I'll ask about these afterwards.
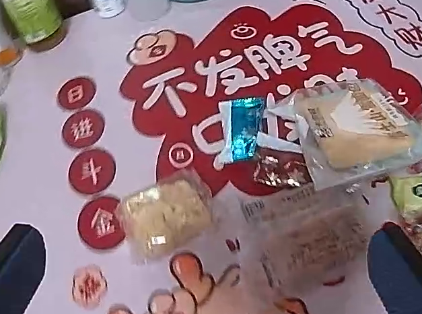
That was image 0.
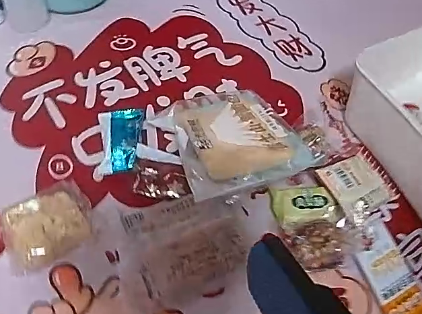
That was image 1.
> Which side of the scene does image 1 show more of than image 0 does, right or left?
Right.
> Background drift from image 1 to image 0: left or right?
Right.
